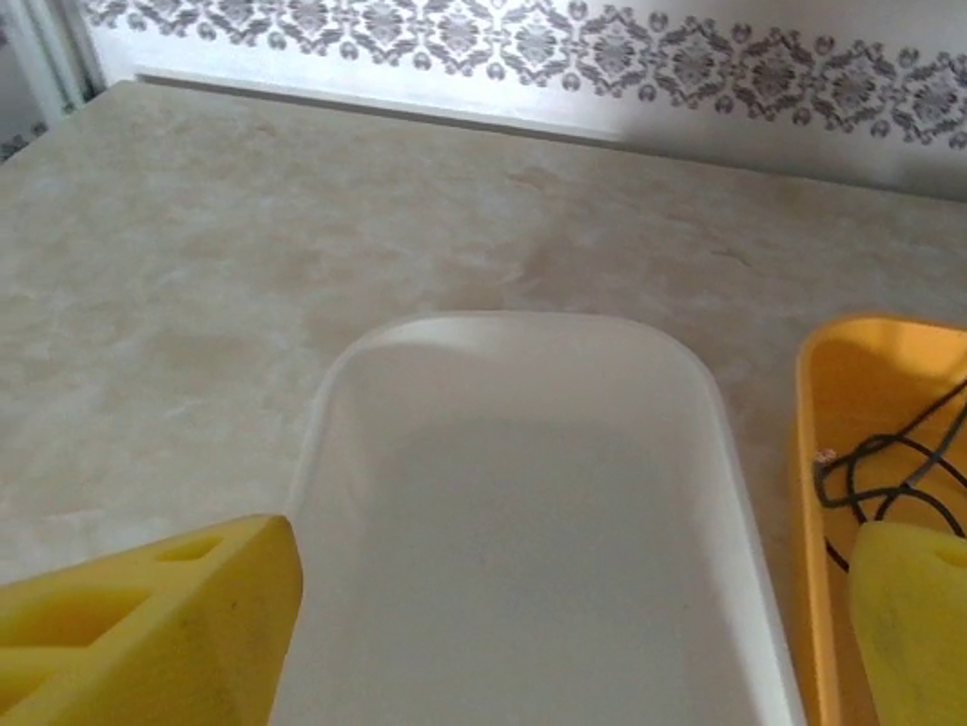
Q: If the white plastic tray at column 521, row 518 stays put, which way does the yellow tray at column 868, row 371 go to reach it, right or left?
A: left
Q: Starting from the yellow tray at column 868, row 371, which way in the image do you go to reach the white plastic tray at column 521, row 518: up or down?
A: down
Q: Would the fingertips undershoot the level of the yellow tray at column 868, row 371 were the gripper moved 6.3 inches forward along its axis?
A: yes
